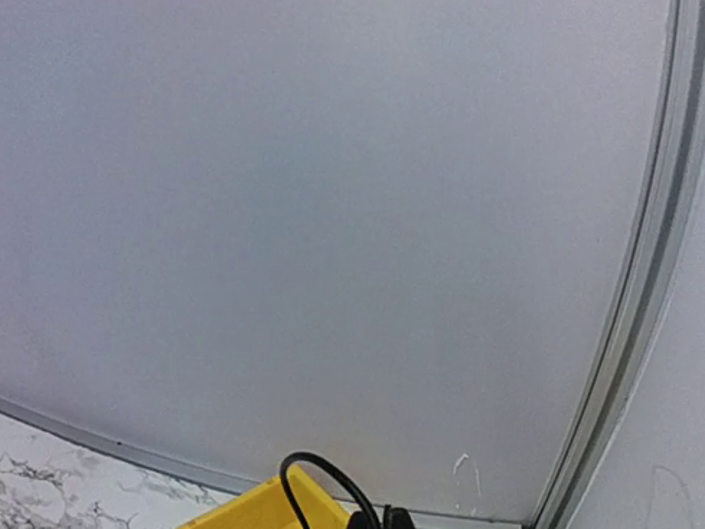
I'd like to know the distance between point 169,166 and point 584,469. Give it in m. It comes to 0.461 meters.
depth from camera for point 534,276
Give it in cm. It's about 36.6 centimeters away.
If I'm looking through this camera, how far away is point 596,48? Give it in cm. Its depth is about 28.5 centimeters.
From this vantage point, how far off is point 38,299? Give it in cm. Somewhere near 50.8 centimeters.
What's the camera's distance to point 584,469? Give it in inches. Close to 15.9 inches.
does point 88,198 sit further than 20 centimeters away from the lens yes
